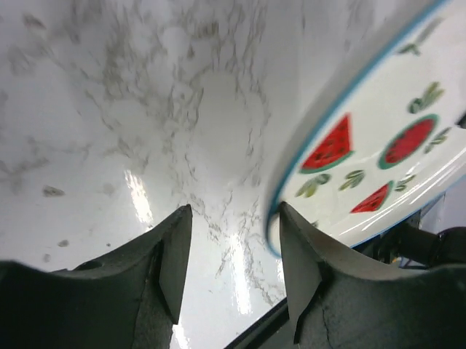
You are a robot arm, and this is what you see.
- In this wrist-cam shot, is the plate at x=350, y=181 right of the fingers? (Y/N)
- Y.
- How far is it, along the gripper's heading, from the fingertips to the plate at x=350, y=181?
- Approx. 2.6 cm.
